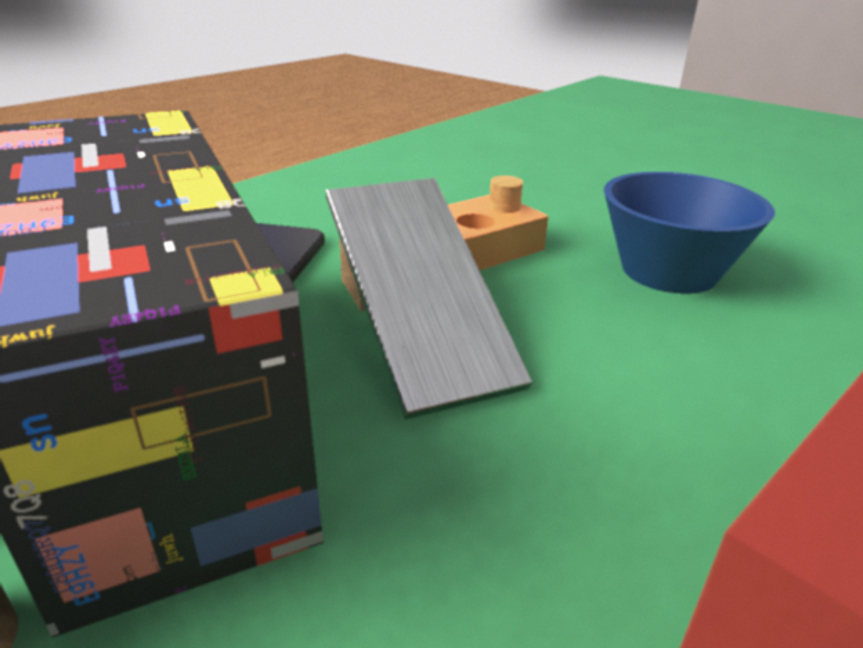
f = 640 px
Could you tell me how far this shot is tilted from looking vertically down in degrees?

58

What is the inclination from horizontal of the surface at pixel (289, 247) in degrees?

0

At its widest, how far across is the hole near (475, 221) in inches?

1.0

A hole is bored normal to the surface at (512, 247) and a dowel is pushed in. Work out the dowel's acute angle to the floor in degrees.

0

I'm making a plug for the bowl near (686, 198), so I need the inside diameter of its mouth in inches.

3.5

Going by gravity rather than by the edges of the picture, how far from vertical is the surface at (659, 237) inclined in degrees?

22

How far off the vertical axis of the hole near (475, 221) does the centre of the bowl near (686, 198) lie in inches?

5.0

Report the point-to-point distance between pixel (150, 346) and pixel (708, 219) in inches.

14.4

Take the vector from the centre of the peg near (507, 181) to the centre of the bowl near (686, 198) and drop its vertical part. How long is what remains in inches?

4.4

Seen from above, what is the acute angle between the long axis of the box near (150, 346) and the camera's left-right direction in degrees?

65

